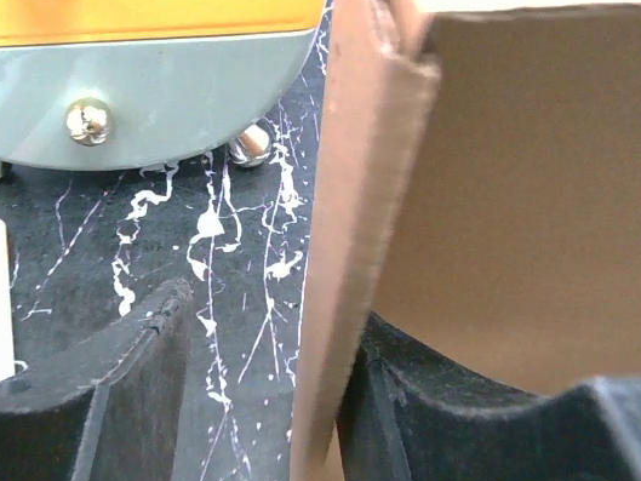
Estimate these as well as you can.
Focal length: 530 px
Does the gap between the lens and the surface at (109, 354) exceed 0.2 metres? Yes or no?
no
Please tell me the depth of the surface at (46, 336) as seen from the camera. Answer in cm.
roughly 23.0 centimetres
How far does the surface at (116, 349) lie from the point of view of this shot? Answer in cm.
roughly 9.1 centimetres
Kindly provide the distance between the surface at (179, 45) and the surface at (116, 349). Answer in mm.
roughly 173 millimetres
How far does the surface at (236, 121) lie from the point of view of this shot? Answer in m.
roughly 0.261 metres
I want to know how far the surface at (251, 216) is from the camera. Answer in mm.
roughly 286 millimetres
